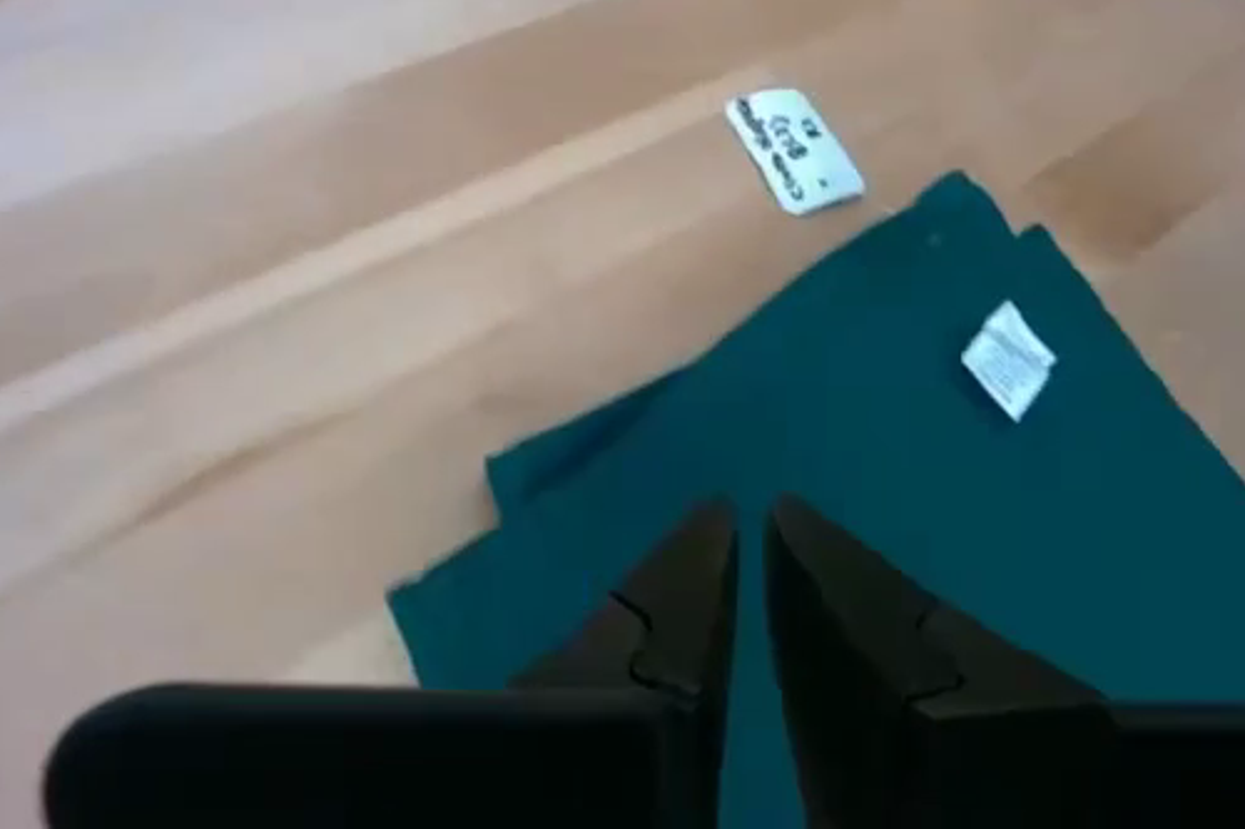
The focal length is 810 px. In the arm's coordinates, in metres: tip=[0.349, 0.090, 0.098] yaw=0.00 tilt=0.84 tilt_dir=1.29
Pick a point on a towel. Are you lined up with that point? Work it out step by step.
Towel: at (989, 553)
Where the gripper would land if lowered vertically: (587, 645)
Error right in the picture ~ 0.119 m
Error up in the picture ~ 0.030 m
Picture right, in the arm's axes = (cos(yaw), sin(yaw)) = (cos(0.00), sin(0.00)) = (1.000, 0.000)
Picture up, in the arm's axes = (-sin(yaw), cos(yaw)) = (0.000, 1.000)
Move = error right * picture right + error up * picture up = 0.119 * (1.000, 0.000) + 0.030 * (0.000, 1.000) = (0.119, 0.030) m
Target = tip + move = (0.349, 0.090) + (0.119, 0.030) = (0.468, 0.120) m
Distance to move = sqrt(0.119**2 + 0.030**2) = 0.123 m
Lined up (within 0.02 m)? 0.123 >= 0.02, so no
